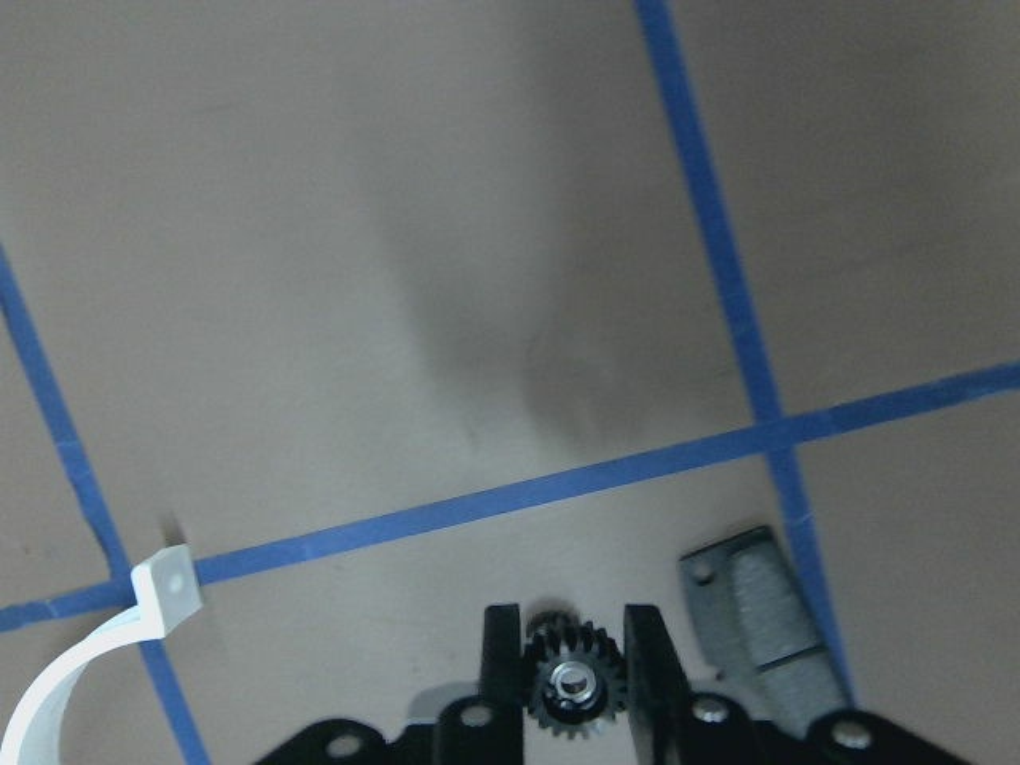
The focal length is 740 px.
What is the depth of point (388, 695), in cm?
27.7
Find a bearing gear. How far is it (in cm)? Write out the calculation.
Pixel: (576, 684)
Edges: (525, 678), (624, 673)
Apparent size = √((624 - 525)² + (678 - 673)²) = 99 px
True size ≈ 1.8 cm
Distance from the camera = focal length · true size / apparent size = 740 · 1.8 / 99 = 13.5 cm
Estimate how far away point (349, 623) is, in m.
0.272
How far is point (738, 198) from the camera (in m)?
0.239
